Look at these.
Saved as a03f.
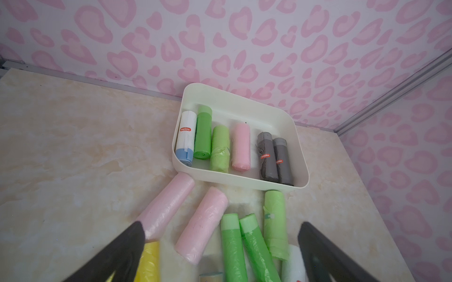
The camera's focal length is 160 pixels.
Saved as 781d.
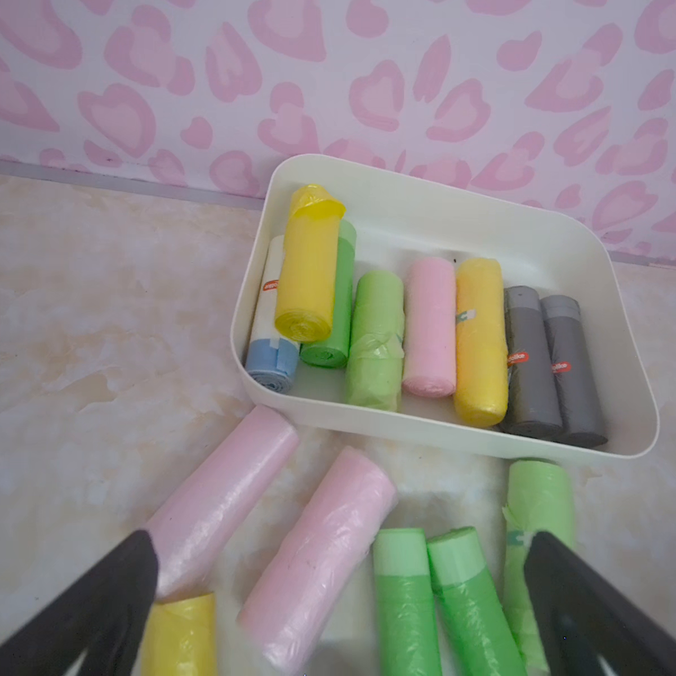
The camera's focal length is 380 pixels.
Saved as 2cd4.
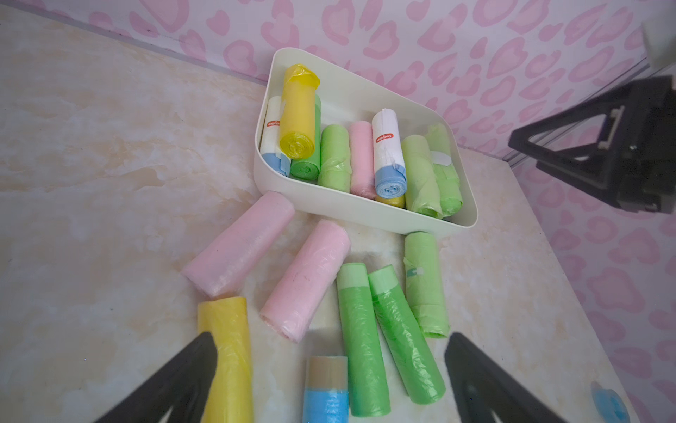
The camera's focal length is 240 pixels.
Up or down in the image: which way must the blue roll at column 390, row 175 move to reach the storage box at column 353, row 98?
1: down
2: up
2: up
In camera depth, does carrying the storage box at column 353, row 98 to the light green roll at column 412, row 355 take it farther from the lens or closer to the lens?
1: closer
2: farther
1: closer
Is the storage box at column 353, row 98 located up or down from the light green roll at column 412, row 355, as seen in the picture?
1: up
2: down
1: up
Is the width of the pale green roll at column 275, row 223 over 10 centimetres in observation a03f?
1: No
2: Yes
1: No
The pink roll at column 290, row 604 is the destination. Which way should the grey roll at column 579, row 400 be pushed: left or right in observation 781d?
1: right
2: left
2: left
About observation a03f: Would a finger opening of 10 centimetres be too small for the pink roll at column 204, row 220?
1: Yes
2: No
2: No
